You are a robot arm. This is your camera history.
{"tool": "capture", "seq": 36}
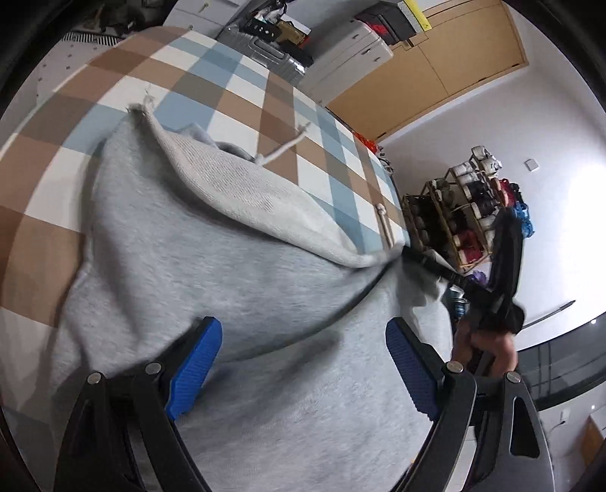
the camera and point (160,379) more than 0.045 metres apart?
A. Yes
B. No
A. Yes
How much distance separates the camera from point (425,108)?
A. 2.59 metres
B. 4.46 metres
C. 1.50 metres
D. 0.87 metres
C. 1.50 metres
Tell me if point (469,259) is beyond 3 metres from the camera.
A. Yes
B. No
B. No
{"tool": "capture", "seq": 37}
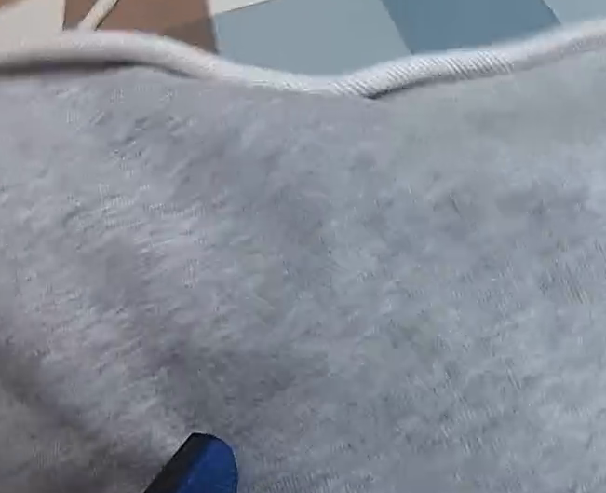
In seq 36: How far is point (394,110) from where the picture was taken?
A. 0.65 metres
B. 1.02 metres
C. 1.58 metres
C. 1.58 metres
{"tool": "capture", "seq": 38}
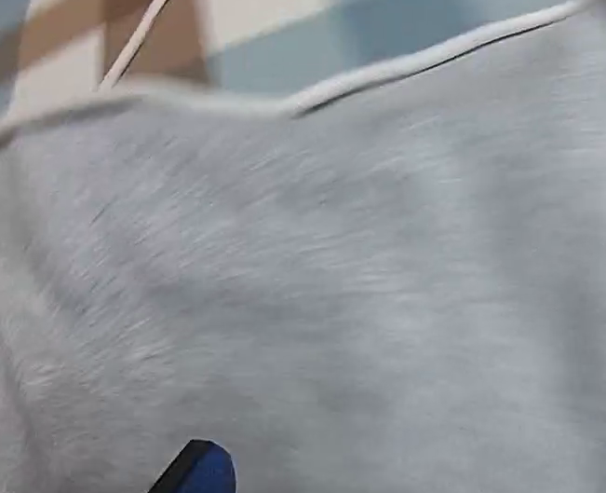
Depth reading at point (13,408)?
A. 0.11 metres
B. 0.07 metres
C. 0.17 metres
C. 0.17 metres
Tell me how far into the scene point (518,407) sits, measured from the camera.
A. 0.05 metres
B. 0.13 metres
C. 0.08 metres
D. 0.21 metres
B. 0.13 metres
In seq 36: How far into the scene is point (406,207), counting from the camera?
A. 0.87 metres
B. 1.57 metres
B. 1.57 metres
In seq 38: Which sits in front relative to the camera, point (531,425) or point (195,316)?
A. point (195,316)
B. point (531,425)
B. point (531,425)
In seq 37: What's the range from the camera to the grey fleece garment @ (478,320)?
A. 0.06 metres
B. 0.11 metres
B. 0.11 metres
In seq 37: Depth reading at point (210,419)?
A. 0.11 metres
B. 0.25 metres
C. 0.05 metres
A. 0.11 metres
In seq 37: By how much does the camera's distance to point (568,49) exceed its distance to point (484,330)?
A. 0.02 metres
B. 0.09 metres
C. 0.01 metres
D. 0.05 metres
D. 0.05 metres
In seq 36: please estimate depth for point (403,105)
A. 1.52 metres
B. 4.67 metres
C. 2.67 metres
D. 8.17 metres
A. 1.52 metres
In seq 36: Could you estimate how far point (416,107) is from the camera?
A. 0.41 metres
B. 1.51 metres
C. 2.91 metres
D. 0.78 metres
B. 1.51 metres
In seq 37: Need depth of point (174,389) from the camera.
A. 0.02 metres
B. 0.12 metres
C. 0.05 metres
B. 0.12 metres
